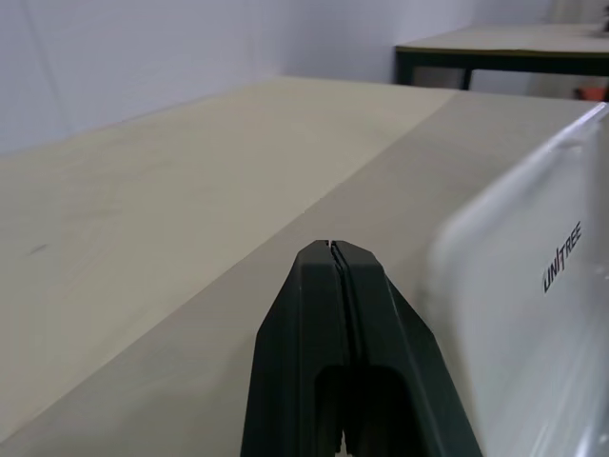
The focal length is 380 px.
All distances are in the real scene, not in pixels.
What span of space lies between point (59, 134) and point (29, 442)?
47.5cm

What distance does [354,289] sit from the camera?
7.0 centimetres

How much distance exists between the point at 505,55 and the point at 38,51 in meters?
0.983

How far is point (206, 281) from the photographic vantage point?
0.234 metres

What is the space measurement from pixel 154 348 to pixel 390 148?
329 mm

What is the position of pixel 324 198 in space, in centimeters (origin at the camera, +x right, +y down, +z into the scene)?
(1.8, -2.7, 32.1)

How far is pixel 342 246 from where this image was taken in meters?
0.090

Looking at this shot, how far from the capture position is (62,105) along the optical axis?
1.637ft

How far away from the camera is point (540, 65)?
2.924 feet

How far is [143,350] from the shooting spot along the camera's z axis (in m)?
0.189

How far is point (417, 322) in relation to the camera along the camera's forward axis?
68 millimetres

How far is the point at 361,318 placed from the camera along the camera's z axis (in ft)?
0.211

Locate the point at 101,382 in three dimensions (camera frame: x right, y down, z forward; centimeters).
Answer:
(-9.5, 7.1, 17.4)

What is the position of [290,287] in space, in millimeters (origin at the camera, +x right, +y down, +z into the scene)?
(-3, 11, 73)

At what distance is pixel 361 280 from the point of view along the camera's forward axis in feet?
0.235

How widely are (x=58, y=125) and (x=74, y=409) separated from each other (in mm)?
470
